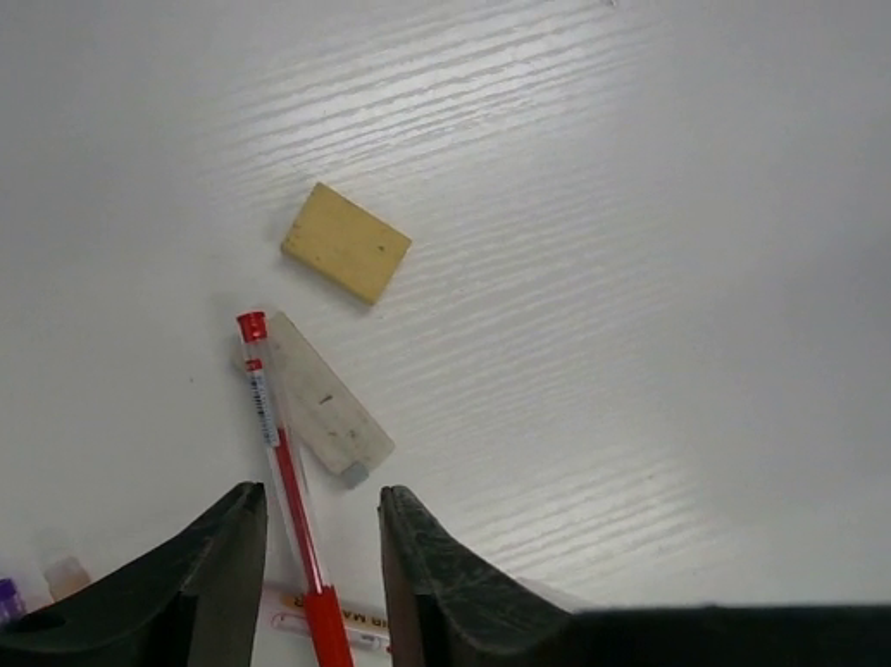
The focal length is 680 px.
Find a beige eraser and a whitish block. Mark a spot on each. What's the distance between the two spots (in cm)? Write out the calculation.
Beige eraser: at (345, 242), depth ≈ 19.2 cm
Whitish block: at (328, 397), depth ≈ 19.9 cm
Difference across the image ≈ 4.4 cm
Depth difference = 19.9 − 19.2 = 0.7 cm
Total distance = √(difference across the image² + depth difference²) = √(4.4² + 0.7²) = 4.5 cm
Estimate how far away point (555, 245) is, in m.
0.208
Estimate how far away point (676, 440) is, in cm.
21.9
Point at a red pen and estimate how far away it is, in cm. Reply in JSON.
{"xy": [281, 440], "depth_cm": 19.6}
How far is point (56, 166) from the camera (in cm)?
19.5
